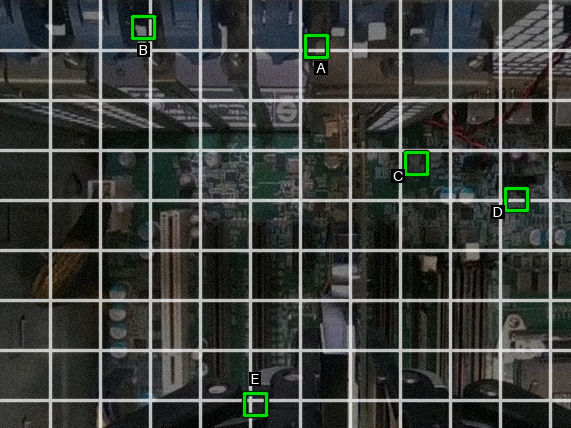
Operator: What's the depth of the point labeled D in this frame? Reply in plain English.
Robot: Roughly 22.4 centimeters.
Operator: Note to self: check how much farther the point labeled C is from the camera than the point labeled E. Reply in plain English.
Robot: The gap is 11.9 centimeters.
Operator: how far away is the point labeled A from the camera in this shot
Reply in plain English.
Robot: The camera is 11.4 centimeters from the point labeled A.
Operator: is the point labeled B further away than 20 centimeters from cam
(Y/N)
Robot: N
